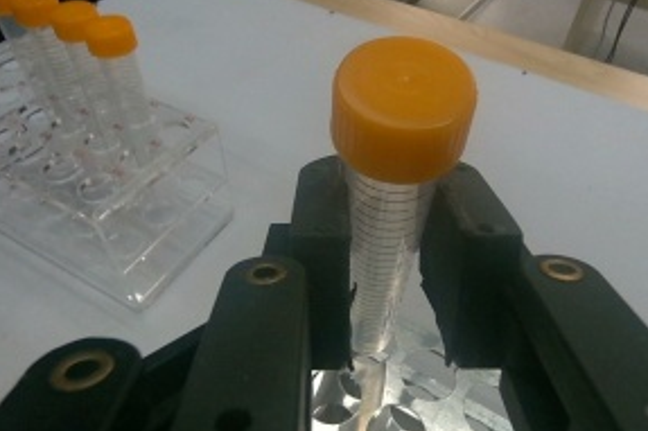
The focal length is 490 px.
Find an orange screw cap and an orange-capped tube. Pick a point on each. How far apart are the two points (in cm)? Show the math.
Orange screw cap: pixel (109, 30), depth ≈ 21.4 cm
Orange-capped tube: pixel (405, 84), depth ≈ 7.0 cm
Offset in the image plane ≈ 12.7 cm
Depth offset = 21.4 − 7.0 = 14.4 cm
Distance = √(offset in the image plane² + depth offset²) = √(12.7² + 14.4²) = 19.2 cm
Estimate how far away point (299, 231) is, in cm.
7.8
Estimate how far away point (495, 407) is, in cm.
15.6
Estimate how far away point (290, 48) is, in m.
0.44
